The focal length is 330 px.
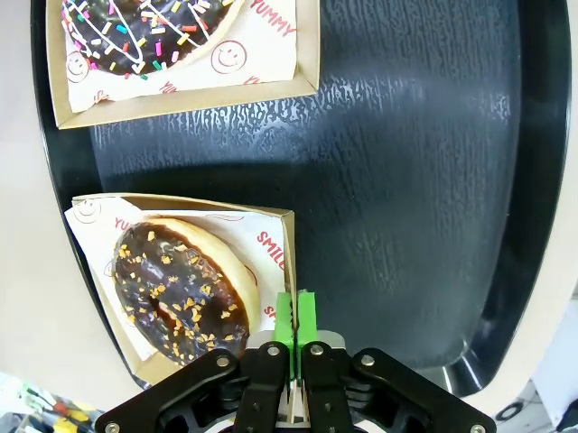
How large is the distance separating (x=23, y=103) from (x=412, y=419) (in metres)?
0.277

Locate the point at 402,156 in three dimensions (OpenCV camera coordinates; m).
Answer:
(0.059, -0.036, 0.163)

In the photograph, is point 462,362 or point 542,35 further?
point 462,362

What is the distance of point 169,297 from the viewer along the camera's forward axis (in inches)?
5.55

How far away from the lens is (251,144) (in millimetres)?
166

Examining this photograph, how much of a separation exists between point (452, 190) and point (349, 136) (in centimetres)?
6.7

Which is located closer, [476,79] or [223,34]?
[223,34]

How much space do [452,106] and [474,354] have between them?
0.188m

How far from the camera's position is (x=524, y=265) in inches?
6.56

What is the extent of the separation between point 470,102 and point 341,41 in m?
0.074

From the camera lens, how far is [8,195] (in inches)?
7.72

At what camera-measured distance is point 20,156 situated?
181mm

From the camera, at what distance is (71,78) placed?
12.6 cm

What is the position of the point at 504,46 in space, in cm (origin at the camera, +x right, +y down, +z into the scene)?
(11.5, -9.6, 13.1)

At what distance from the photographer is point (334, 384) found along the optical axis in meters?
0.082

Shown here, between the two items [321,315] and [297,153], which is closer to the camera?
[297,153]

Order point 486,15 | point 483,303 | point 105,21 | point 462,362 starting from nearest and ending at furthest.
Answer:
point 105,21, point 486,15, point 483,303, point 462,362

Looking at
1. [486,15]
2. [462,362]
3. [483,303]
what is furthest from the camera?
[462,362]

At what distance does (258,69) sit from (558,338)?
1.831 meters

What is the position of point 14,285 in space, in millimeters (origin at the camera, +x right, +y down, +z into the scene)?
(-273, 61, 239)

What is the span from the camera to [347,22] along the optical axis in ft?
0.446

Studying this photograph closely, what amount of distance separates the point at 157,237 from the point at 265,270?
1.98 inches

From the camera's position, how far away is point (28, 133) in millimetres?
174
